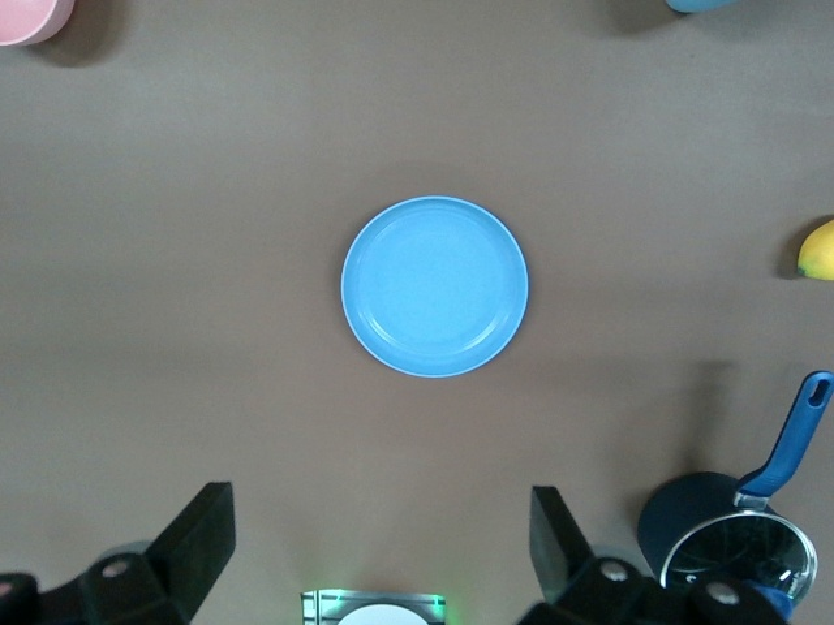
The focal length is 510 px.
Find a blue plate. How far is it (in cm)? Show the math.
Position in the image: (435, 270)
Edges: (342, 287), (527, 287)
Size in pixels = 527 - 342 = 185 px
Real size: about 19.9 cm
Distance from the camera = focal length * real size / size in pixels = 510 * 19.9 / 185 = 54.9 cm
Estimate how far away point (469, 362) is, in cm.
57.1
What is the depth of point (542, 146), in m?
0.519
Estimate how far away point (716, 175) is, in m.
0.524
